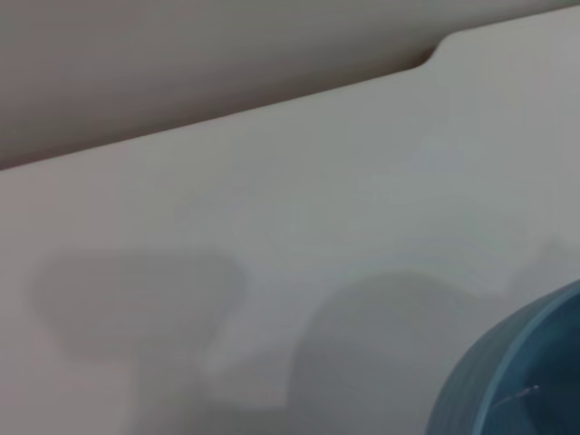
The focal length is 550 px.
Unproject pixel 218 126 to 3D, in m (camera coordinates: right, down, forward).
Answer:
(-0.041, -0.060, 0.351)

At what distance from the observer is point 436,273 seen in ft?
1.08

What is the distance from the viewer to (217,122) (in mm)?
353

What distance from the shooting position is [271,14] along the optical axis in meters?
0.35

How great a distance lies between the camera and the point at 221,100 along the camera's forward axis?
0.40 m

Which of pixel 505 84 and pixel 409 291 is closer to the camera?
pixel 409 291

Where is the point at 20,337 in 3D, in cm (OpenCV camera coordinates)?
(-12.2, 5.5, 25.9)

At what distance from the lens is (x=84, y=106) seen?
0.34 m

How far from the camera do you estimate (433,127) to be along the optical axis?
1.292 ft

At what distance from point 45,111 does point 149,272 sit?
0.12 meters

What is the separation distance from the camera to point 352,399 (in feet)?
0.91

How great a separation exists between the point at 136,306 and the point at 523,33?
15.72 inches

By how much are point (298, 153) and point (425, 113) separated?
4.26 inches

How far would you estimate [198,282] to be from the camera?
0.29 meters

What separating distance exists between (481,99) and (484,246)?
5.21 inches

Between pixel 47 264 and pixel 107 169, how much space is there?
0.214ft

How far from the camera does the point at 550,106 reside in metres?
0.43

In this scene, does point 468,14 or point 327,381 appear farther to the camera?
point 468,14

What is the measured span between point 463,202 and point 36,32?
10.57 inches

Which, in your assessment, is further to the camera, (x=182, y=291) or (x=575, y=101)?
(x=575, y=101)

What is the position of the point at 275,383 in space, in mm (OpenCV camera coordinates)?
(-4, 81, 274)
